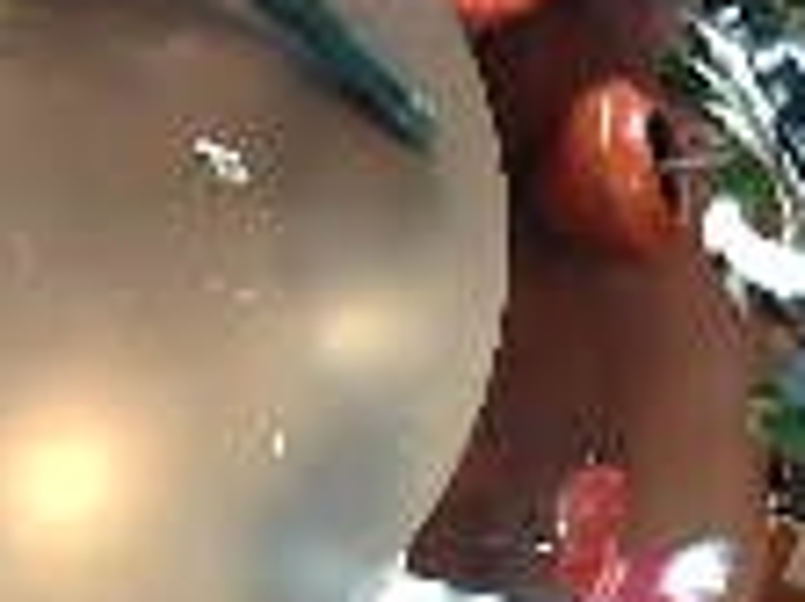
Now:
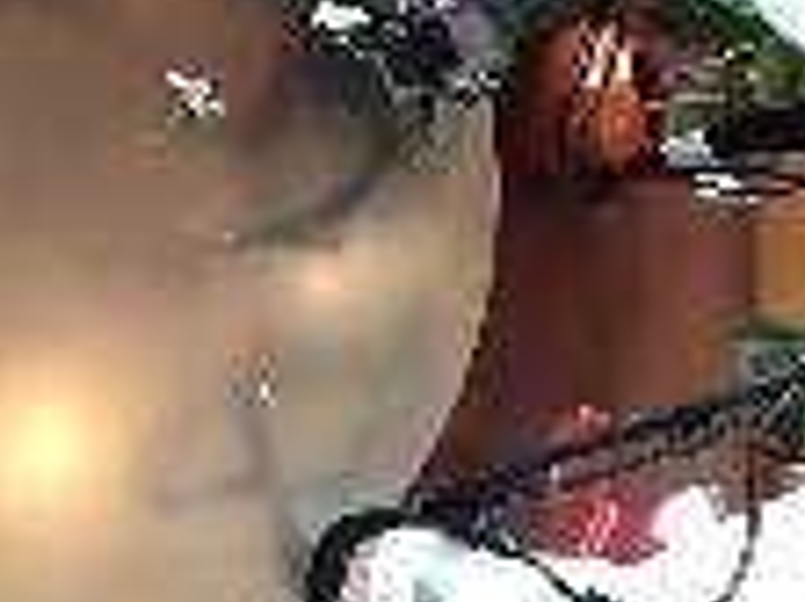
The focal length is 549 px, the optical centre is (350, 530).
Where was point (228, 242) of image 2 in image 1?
[252, 299]
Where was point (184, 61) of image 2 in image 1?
[215, 128]
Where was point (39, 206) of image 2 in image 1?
[80, 256]
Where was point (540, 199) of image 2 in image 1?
[550, 255]
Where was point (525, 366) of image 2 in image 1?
[533, 425]
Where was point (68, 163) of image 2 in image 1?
[108, 217]
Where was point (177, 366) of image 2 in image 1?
[200, 412]
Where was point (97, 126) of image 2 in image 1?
[136, 185]
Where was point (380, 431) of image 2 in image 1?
[390, 480]
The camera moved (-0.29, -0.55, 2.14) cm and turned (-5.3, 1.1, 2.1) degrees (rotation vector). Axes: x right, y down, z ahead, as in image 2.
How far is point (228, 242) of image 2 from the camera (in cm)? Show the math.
Match in image 1: (252, 299)
Lens distortion: too large to triangulate
Estimated depth ≈ 35.5 cm
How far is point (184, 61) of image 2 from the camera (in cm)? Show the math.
Match in image 1: (215, 128)
Lens distortion: too large to triangulate
Estimated depth ≈ 29.8 cm
